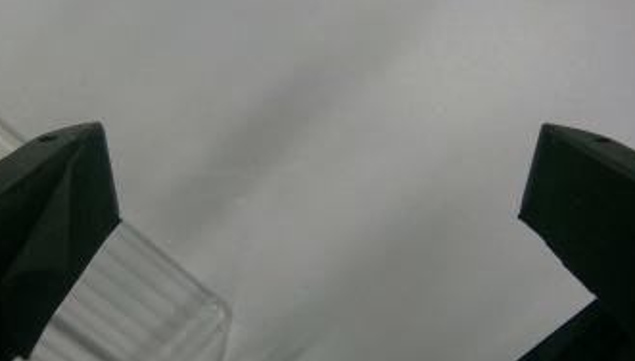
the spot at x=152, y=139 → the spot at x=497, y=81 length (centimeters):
16.0
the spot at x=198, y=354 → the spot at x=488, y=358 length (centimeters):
15.3
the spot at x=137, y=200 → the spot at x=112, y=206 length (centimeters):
11.1
